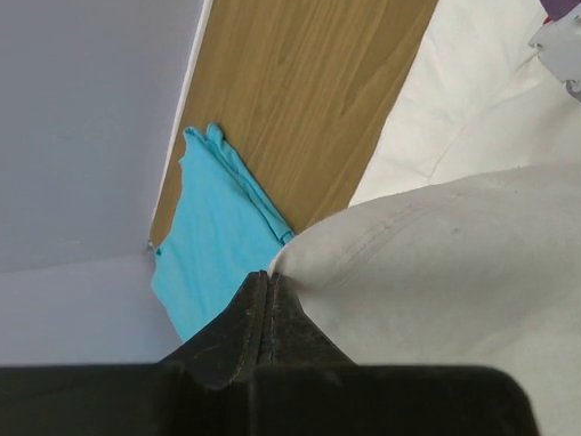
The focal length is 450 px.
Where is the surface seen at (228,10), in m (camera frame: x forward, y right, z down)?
(0.464, -0.064, -0.213)

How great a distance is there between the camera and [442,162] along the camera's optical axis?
0.888 ft

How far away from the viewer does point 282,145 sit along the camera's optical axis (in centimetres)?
41.1

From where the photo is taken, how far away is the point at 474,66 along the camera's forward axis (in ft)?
0.826

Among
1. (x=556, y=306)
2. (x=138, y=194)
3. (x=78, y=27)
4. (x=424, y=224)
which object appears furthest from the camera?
(x=138, y=194)

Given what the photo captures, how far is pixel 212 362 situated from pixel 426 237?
0.139 meters

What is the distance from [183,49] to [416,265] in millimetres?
442

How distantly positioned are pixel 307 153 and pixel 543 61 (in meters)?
0.271

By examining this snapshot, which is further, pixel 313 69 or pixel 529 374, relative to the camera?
pixel 313 69

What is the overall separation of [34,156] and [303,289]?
18.91 inches

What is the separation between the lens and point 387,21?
0.312 metres

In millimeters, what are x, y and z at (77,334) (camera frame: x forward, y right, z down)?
(573, -278, 153)

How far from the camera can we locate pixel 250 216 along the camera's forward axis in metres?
0.423

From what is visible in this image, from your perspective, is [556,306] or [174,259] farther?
[174,259]

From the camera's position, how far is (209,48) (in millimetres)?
498

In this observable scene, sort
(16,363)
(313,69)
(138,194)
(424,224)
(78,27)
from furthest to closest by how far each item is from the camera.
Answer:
(138,194)
(16,363)
(78,27)
(313,69)
(424,224)

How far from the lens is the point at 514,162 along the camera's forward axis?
0.242 m

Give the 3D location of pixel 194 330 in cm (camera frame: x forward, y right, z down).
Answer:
(53.5, -11.6, 13.6)

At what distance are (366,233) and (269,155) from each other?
263 millimetres

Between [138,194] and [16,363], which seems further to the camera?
[138,194]

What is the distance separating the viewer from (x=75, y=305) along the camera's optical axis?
0.605 meters

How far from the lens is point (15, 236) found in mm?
573

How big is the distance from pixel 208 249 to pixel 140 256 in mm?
262
